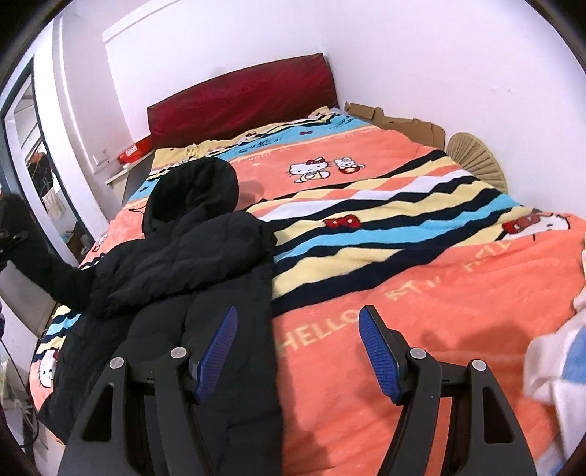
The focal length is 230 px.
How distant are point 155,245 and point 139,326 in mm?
286

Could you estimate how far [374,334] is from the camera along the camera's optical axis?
91 mm

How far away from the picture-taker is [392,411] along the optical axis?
0.166m

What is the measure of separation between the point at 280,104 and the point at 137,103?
126.8 centimetres

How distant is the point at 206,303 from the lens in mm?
291

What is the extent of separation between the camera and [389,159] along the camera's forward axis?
0.663 m

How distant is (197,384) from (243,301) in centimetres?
22.4

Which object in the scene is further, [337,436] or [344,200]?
[344,200]

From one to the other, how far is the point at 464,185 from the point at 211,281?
1.829 ft

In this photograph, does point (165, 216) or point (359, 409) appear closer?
point (359, 409)

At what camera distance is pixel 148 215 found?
526mm

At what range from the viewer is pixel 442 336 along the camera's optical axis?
199 millimetres

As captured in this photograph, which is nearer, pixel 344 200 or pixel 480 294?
pixel 480 294

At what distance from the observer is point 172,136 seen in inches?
55.16

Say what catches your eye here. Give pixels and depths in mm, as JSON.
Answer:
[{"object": "bulky jacket", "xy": [176, 278], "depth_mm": 316}]

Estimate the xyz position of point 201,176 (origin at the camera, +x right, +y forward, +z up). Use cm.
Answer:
(-29.5, 62.2, 22.4)

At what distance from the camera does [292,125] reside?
1.287 metres

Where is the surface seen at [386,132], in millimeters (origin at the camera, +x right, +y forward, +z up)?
(370, 801, 489)
